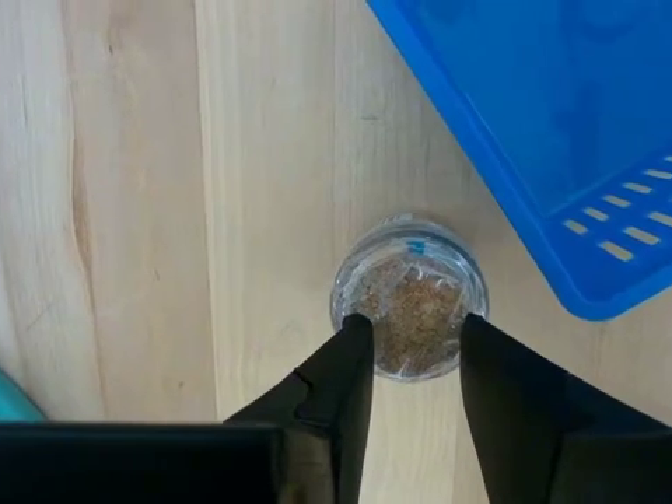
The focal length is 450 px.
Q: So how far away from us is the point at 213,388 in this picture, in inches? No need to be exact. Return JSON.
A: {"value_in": 7}
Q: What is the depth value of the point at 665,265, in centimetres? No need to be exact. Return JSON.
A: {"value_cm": 9}
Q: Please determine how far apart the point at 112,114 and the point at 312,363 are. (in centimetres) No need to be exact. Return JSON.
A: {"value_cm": 12}
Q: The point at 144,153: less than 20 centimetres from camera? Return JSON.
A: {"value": true}
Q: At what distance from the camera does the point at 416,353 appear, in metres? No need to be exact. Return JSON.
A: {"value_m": 0.10}
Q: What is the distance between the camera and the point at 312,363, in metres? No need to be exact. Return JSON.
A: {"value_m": 0.08}
